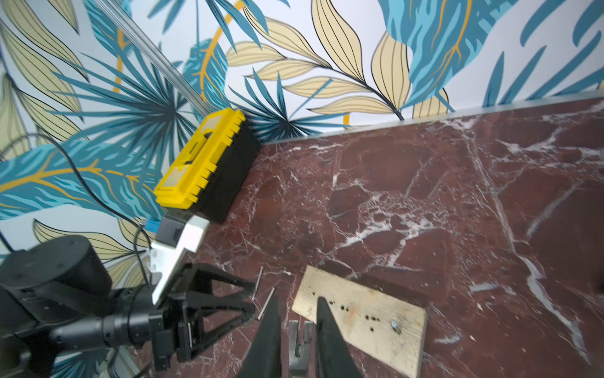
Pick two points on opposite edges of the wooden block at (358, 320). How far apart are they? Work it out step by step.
Real size ≈ 20.2 cm
Opposite edges: (296, 296), (423, 345)
Size in pixels = √((423 - 296)² + (345 - 296)²) = 136 px
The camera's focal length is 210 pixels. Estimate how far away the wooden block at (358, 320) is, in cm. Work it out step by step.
Depth = focal length × real size / size in pixels = 210 × 20.2 / 136 = 31.2 cm
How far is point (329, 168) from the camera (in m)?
0.587
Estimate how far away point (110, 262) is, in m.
0.617
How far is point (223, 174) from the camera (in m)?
0.672
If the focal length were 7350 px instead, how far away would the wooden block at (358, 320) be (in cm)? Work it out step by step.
Depth = focal length × real size / size in pixels = 7350 × 20.2 / 136 = 1091.7 cm
